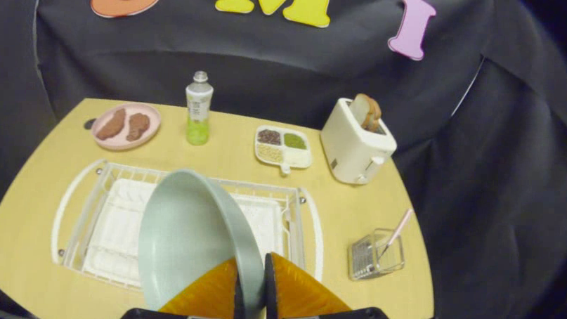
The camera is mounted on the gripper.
The pale green plate located at [187, 232] lies at roughly 20.6 centimeters from the camera.
For the spot at pixel [173, 105] versus the white dish rack located at [83, 219], closer to the camera is the white dish rack located at [83, 219].
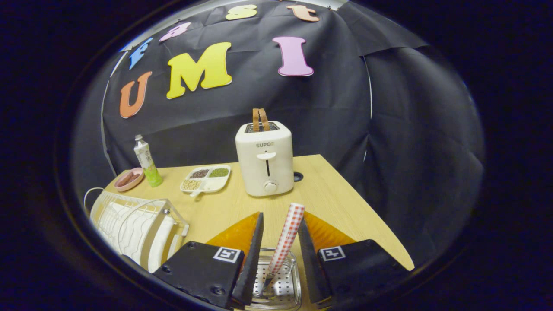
The spot at pixel [252, 143] lies at roughly 26.6 centimeters from the camera.
For the white divided tray located at [206, 179] versus the spoon located at [284, 239], closer to the camera is the spoon.
